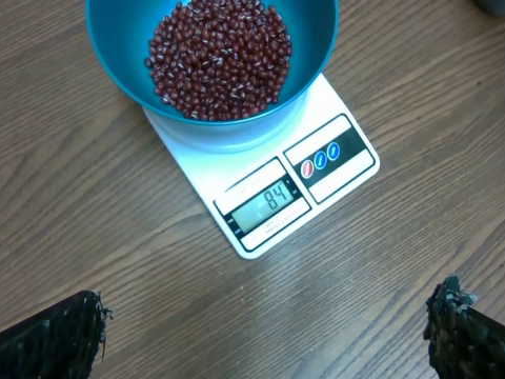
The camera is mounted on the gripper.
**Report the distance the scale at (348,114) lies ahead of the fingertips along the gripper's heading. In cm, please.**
23.5

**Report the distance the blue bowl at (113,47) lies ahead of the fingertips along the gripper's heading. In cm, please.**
18.3

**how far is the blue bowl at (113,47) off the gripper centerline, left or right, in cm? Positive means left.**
10.8

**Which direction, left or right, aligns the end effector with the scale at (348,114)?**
right

